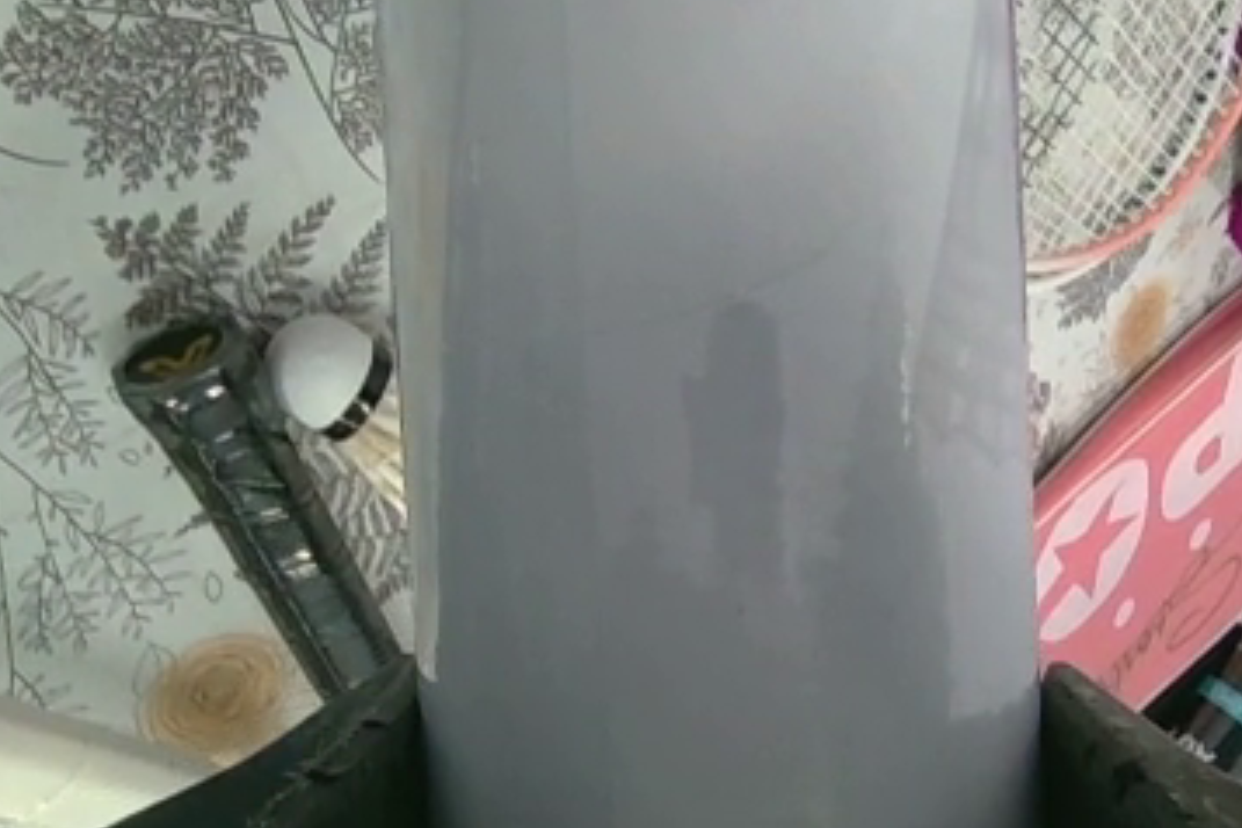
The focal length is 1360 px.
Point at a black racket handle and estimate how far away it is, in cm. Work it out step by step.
Pixel: (186, 380)
Opposite edges: (216, 530), (316, 480)
Span in the image = sqrt((316 - 216)^2 + (530 - 480)^2) = 112 px
Physical span: about 2.5 cm
Distance = focal length * physical span / span in the image = 1360 * 2.5 / 112 = 30.4 cm
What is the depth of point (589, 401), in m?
0.107
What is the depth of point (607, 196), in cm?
10.6
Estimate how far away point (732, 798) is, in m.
0.109
